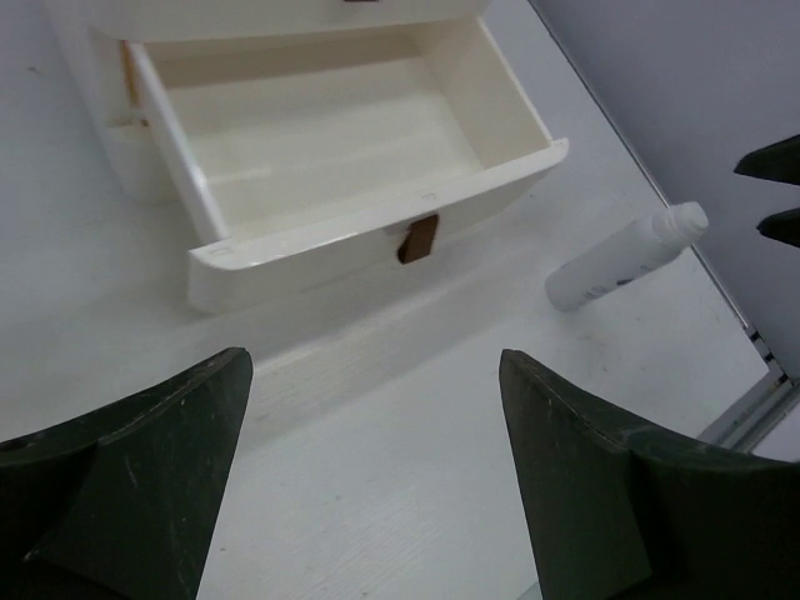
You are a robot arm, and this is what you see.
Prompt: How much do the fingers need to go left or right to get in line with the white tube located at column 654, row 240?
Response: 20.8 centimeters to the right.

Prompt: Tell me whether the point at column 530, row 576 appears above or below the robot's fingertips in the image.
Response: Below.

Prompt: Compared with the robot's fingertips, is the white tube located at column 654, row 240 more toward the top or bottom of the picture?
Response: Top.

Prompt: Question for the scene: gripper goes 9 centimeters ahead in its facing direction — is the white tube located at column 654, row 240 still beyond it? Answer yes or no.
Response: Yes.

